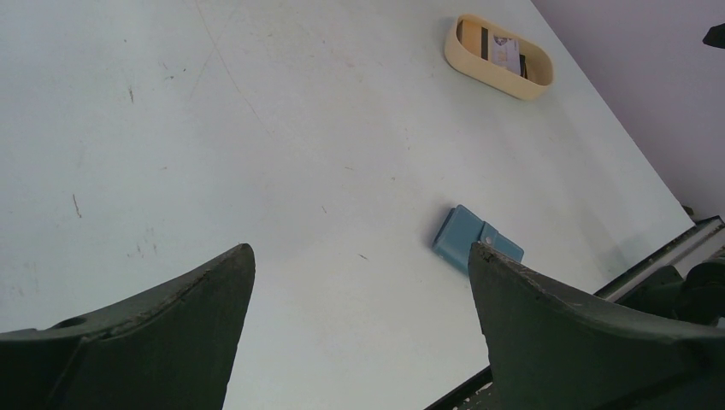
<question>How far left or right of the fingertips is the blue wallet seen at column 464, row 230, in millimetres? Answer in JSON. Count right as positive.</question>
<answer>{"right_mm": 125}</answer>
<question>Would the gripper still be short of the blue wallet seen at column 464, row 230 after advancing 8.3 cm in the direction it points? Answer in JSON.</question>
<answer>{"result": true}</answer>
